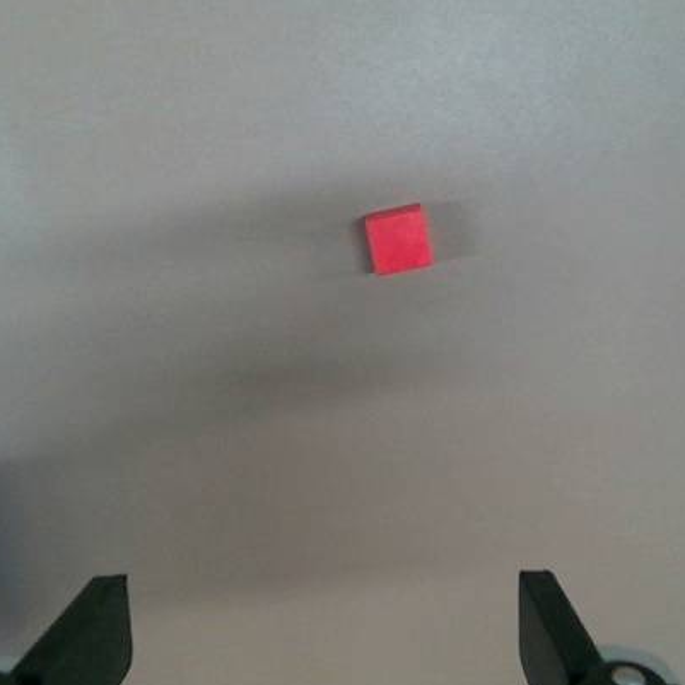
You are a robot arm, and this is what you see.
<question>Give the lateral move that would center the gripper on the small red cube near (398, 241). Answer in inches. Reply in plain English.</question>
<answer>Estimate: 1.2 inches right.</answer>
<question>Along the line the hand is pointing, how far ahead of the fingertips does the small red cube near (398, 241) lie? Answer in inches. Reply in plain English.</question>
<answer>Around 9.8 inches forward.</answer>
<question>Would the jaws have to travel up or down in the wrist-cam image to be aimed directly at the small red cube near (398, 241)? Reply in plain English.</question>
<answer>Looks like up.</answer>
